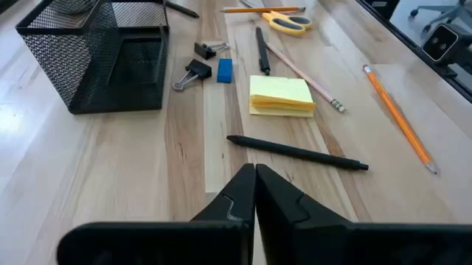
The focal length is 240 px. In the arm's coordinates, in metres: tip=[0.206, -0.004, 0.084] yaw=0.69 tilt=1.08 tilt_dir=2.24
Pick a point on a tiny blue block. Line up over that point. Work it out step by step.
Tiny blue block: at (225, 67)
Where the gripper would land: (246, 248)
Error right in the picture ≈ -0.025 m
Error up in the picture ≈ 0.238 m
Picture right, in the arm's axes = (cos(yaw), sin(yaw)) = (cos(0.69), sin(0.69)) = (0.771, 0.637)
Picture up, in the arm's axes = (-sin(yaw), cos(yaw)) = (-0.637, 0.771)
Move = error right · picture right + error up · picture up = -0.025 · (0.771, 0.637) + 0.238 · (-0.637, 0.771) = (-0.171, 0.168) m
New position = tip + move = (0.206, -0.004) + (-0.171, 0.168) = (0.035, 0.164) m
Distance to move = √((-0.171)² + 0.168²) = 0.240 m
Lined up already (within 0.02 m)? 0.240 ≥ 0.02, so no
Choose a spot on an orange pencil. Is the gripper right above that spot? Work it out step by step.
Orange pencil: at (417, 144)
Where the gripper would land: (246, 248)
Error right in the picture ≈ 0.193 m
Error up in the picture ≈ 0.108 m
Picture right, in the arm's axes = (cos(yaw), sin(yaw)) = (cos(0.69), sin(0.69)) = (0.771, 0.637)
Picture up, in the arm's axes = (-sin(yaw), cos(yaw)) = (-0.637, 0.771)
Move = error right · picture right + error up · picture up = 0.193 · (0.771, 0.637) + 0.108 · (-0.637, 0.771) = (0.080, 0.206) m
New position = tip + move = (0.206, -0.004) + (0.080, 0.206) = (0.286, 0.202) m
Distance to move = √(0.080² + 0.206²) = 0.221 m
Lined up (within 0.02 m)? 0.221 ≥ 0.02, so no
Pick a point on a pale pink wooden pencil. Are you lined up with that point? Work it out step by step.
Pale pink wooden pencil: at (338, 106)
Where the gripper would land: (246, 248)
Error right in the picture ≈ 0.121 m
Error up in the picture ≈ 0.170 m
Picture right, in the arm's axes = (cos(yaw), sin(yaw)) = (cos(0.69), sin(0.69)) = (0.771, 0.637)
Picture up, in the arm's axes = (-sin(yaw), cos(yaw)) = (-0.637, 0.771)
Move = error right · picture right + error up · picture up = 0.121 · (0.771, 0.637) + 0.170 · (-0.637, 0.771) = (-0.015, 0.208) m
New position = tip + move = (0.206, -0.004) + (-0.015, 0.208) = (0.191, 0.204) m
Distance to move = √((-0.015)² + 0.208²) = 0.209 m
Lined up (within 0.02 m)? 0.209 ≥ 0.02, so no
